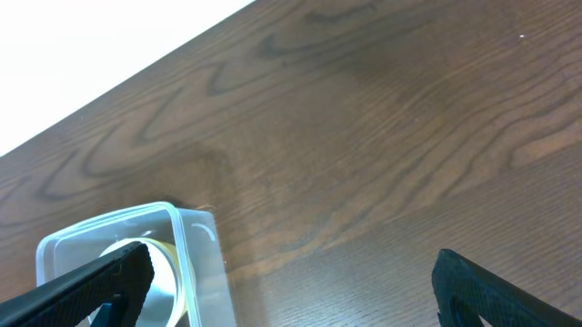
To grasp the container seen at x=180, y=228, the jaws have to slide left.
Along the tool axis, the container sits beyond the tool tip by 6.4 in.
